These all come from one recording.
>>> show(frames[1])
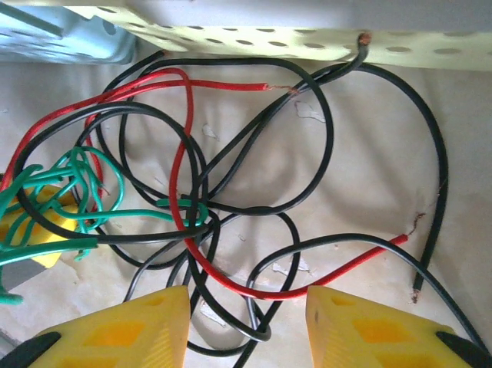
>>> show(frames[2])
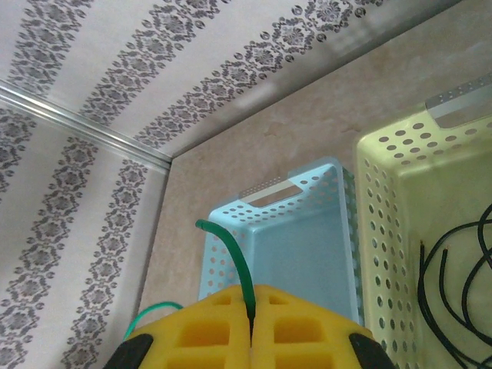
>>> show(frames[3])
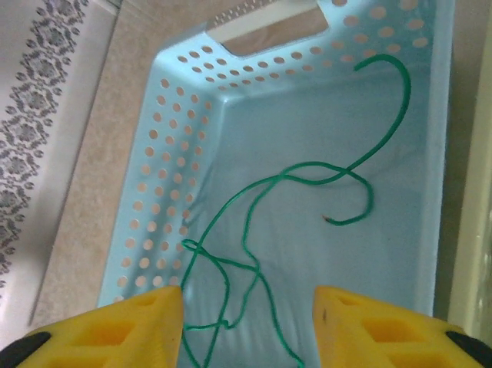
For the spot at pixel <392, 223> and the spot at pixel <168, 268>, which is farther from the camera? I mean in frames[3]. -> The spot at pixel <168, 268>.
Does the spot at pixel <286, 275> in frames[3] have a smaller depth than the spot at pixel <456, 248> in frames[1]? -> No.
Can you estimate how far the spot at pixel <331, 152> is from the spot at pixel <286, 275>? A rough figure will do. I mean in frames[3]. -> 4 inches.
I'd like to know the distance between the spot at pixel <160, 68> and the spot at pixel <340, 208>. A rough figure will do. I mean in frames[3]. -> 7 inches.
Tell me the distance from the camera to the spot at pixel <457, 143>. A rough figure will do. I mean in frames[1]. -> 5 inches.
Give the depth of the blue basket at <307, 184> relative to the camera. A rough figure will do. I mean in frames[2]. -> 13 inches.
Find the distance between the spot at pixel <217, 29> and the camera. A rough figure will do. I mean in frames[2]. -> 17 inches.
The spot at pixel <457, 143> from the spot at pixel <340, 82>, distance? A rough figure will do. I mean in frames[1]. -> 2 inches.
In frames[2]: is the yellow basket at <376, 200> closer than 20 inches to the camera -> Yes.
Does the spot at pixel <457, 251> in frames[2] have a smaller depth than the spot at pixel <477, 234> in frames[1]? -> No.
